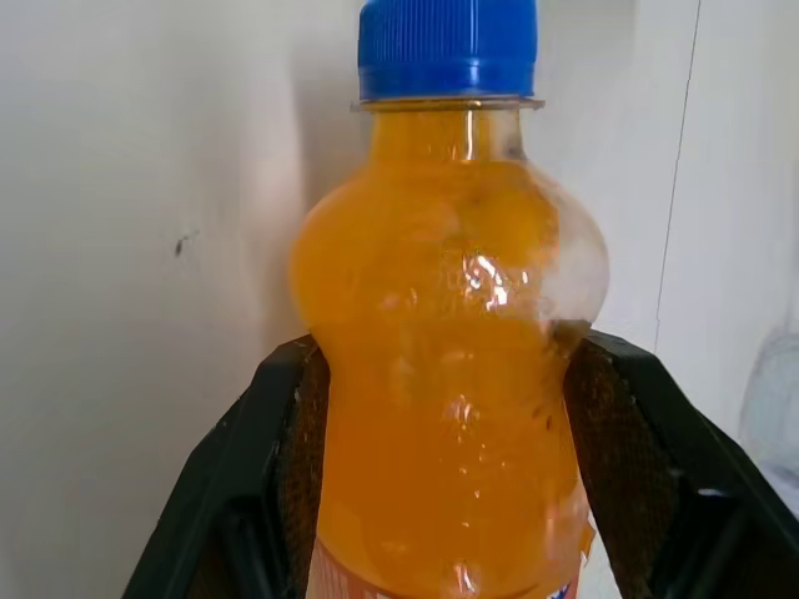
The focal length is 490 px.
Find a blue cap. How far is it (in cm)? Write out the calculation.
Position in the image: (422, 49)
Endpoints: (358, 50), (536, 50)
Apparent span = 536 - 358 = 178 px
Actual span: about 2.9 cm
Depth = focal length * actual span / apparent span = 490 * 2.9 / 178 = 8.0 cm
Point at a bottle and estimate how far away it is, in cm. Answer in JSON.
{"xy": [451, 271], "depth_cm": 7.9}
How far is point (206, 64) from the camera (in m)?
0.092
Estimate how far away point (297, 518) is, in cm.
7.2
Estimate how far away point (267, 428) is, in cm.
6.8
